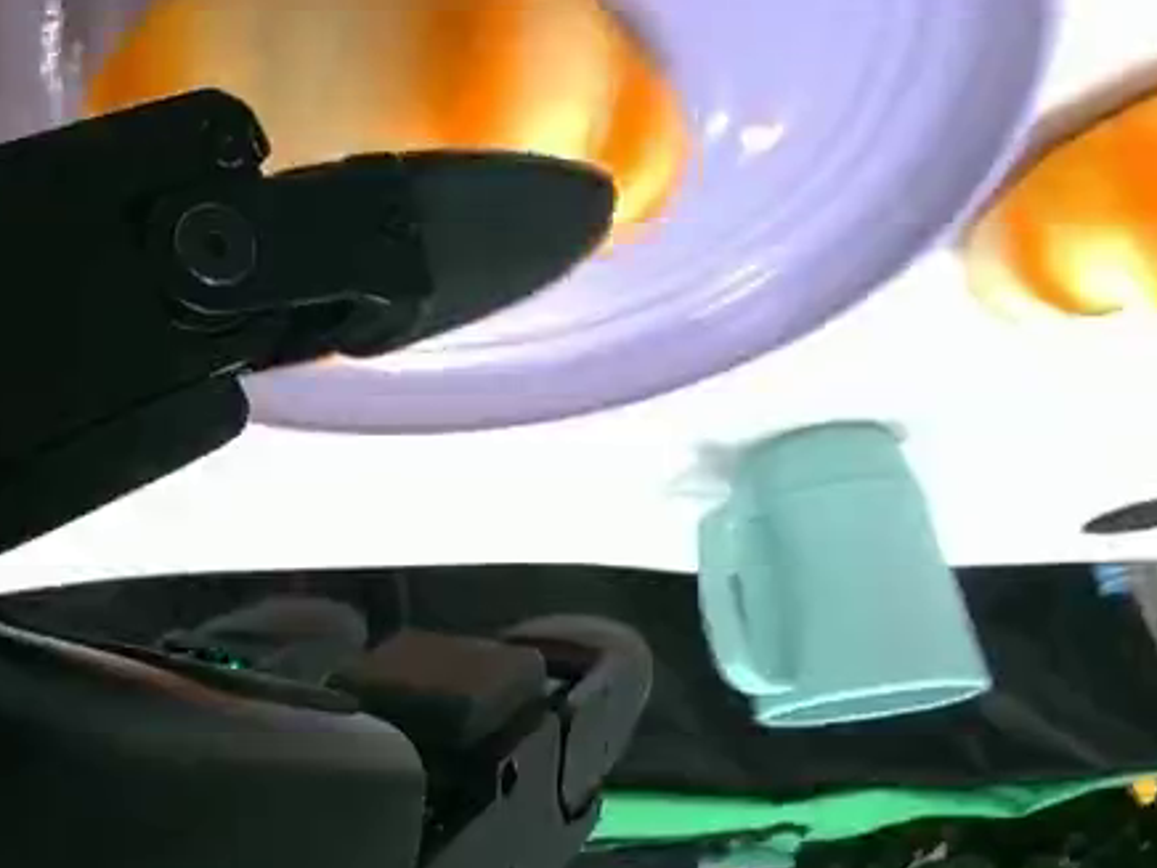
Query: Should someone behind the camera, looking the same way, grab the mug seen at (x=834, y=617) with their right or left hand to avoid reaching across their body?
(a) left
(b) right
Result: b
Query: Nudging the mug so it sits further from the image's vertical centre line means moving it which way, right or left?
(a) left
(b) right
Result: b
